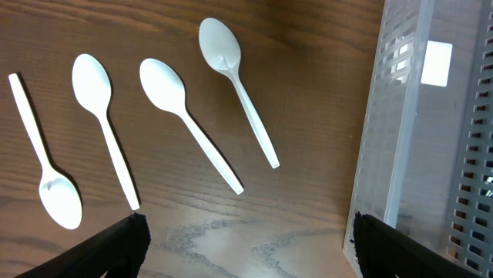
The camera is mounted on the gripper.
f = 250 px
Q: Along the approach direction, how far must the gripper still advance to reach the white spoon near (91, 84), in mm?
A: Still 182 mm.
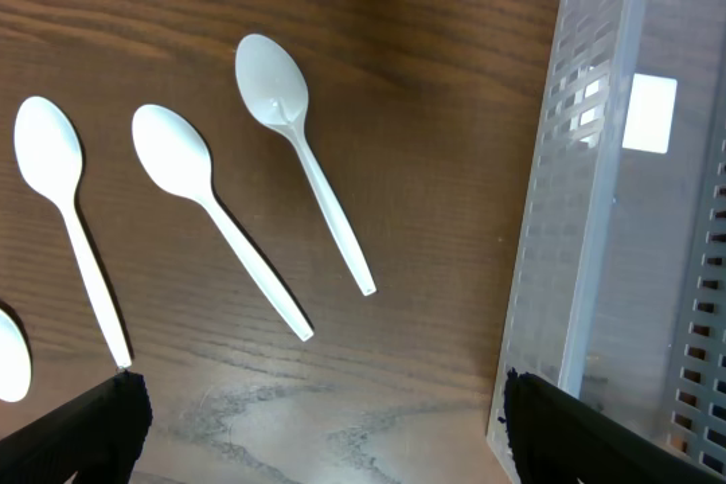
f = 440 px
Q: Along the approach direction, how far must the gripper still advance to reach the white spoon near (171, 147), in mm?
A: Still 184 mm.
